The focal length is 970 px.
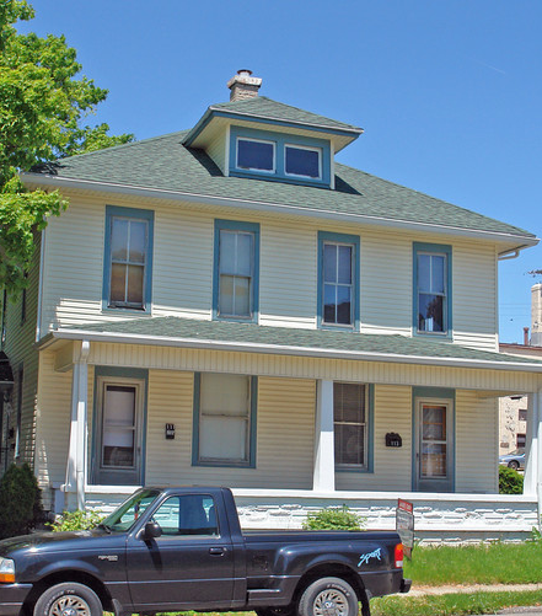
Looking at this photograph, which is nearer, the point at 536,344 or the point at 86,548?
the point at 86,548

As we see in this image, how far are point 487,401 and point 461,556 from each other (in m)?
5.37

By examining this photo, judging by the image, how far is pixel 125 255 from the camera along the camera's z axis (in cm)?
1888

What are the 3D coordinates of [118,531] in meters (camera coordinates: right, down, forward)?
(-1.60, 2.35, 10.17)

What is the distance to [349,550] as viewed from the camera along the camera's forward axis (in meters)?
10.7

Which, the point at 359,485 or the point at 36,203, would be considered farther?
the point at 359,485

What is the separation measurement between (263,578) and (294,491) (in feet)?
22.1

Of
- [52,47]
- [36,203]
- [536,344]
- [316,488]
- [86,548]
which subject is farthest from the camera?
[536,344]

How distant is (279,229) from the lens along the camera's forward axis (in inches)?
788

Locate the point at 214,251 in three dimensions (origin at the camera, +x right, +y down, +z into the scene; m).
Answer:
(-1.13, -1.13, 19.48)

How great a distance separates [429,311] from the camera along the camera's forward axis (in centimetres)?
2097

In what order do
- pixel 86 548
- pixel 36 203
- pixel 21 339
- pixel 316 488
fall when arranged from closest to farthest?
pixel 86 548 → pixel 36 203 → pixel 316 488 → pixel 21 339

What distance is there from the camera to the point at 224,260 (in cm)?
1962

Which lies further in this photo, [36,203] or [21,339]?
[21,339]

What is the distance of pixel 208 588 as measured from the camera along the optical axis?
10066 mm

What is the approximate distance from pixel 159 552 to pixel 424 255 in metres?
12.5

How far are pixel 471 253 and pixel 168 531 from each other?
42.5 ft

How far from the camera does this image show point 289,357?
17.7 meters

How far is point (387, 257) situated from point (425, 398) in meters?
3.13

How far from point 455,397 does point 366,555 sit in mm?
10579

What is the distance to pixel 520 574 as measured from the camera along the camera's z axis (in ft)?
50.5

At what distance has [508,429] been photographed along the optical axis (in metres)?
58.1

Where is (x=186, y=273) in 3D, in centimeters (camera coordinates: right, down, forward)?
(-168, -68, 1926)
